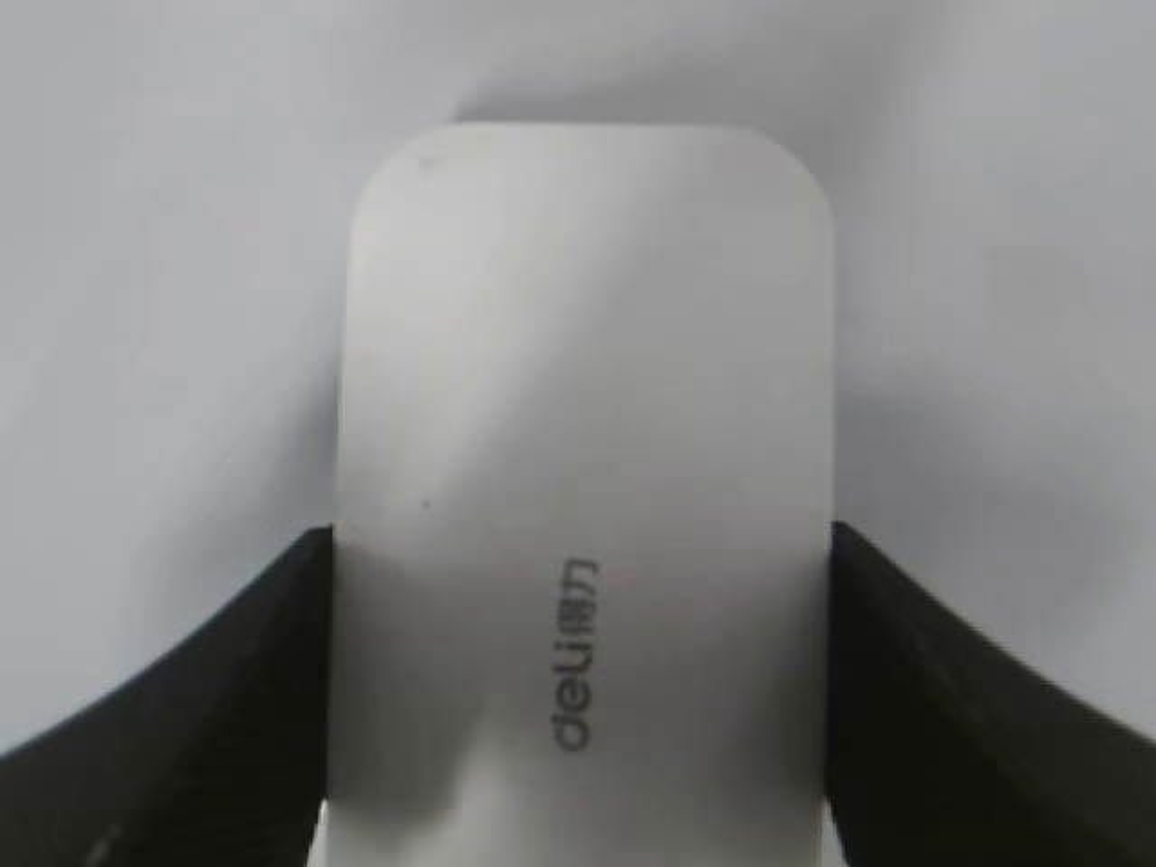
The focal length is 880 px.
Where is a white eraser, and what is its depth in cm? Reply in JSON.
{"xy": [587, 443], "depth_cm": 10.3}
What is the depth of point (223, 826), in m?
0.074
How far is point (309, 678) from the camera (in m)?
0.097
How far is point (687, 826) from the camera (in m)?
0.102
